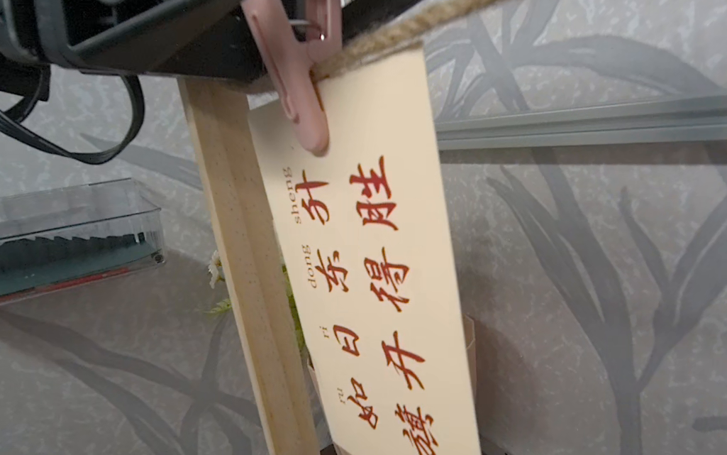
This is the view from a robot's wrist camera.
i need the depth for pixel (515, 370)
[centimeters] Return JSON.
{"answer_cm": 57.4}
i need the depth for pixel (604, 17)
[centimeters] Return JSON.
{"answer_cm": 41.0}
i need the depth for pixel (129, 257)
[centimeters] Return JSON.
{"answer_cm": 50.6}
i need the depth for pixel (651, 57)
[centimeters] Return JSON.
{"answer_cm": 38.5}
